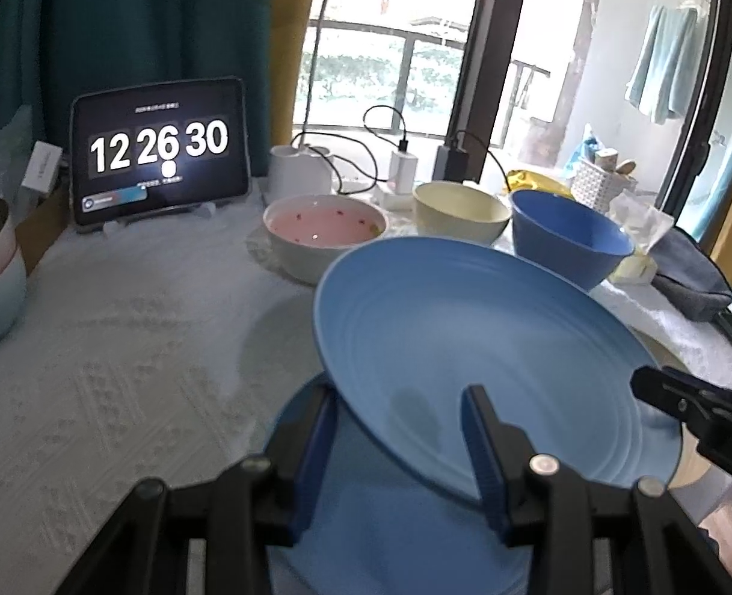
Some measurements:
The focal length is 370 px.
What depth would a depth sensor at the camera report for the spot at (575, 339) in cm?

20.0 cm.

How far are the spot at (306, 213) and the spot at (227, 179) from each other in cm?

That's roughly 14.9 cm.

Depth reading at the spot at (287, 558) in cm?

I'd estimate 15.5 cm.

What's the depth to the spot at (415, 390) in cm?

The depth is 15.4 cm.

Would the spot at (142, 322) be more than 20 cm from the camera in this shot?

Yep

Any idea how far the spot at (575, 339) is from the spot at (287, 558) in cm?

Roughly 20.9 cm.

